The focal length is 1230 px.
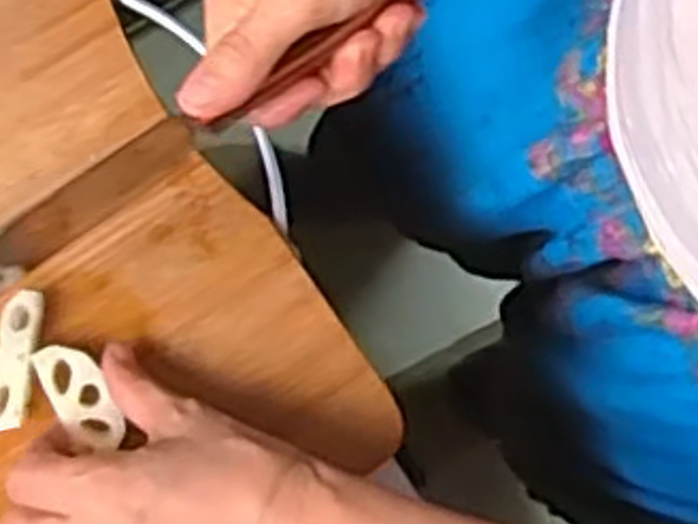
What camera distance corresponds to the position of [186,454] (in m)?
0.447

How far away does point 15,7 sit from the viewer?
0.544 m

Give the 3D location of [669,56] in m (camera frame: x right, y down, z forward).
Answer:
(0.110, -0.072, 0.436)

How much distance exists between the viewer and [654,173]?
0.461 metres

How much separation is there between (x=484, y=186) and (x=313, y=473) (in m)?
0.236

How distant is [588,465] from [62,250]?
1.146 ft

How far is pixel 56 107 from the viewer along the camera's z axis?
536 millimetres

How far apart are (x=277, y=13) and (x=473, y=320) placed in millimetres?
1018

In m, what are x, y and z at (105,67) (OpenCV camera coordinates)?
(-0.110, -0.087, 0.543)

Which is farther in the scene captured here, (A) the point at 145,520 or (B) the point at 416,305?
(B) the point at 416,305

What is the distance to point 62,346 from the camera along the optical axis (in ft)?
1.661

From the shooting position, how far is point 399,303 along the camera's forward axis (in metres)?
1.395

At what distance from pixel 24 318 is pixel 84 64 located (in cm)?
12.0

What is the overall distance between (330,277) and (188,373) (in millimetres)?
880

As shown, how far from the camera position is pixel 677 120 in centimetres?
43.4

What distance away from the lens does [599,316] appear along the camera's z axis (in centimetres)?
62.3

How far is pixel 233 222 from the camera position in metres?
0.531

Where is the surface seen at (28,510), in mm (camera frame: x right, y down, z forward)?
(-120, 93, 459)

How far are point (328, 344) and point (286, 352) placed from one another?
1.8 cm
